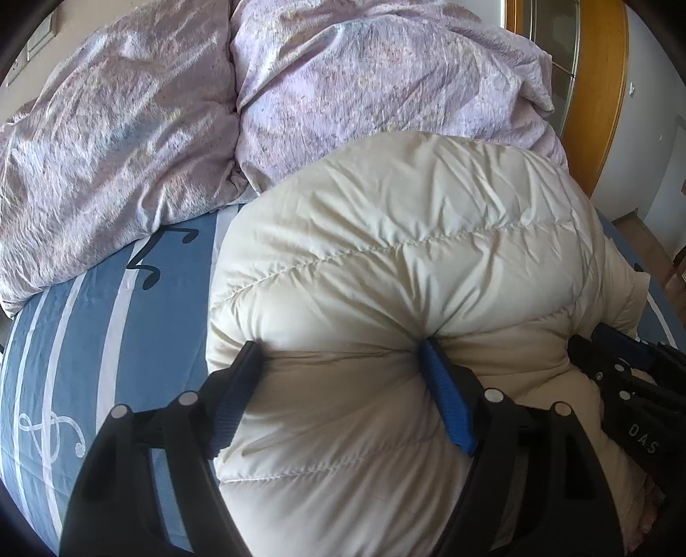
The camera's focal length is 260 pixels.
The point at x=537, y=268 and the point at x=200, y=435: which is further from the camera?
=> The point at x=537, y=268 sits farther back.
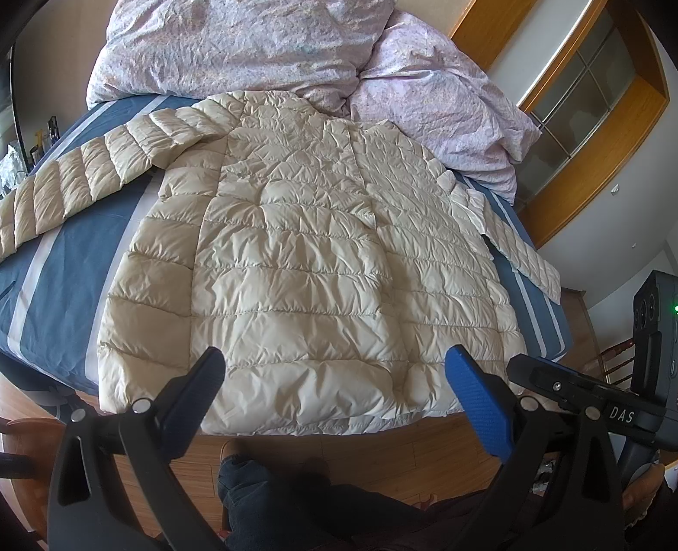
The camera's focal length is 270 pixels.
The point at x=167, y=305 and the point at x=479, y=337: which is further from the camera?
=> The point at x=479, y=337 sits farther back.
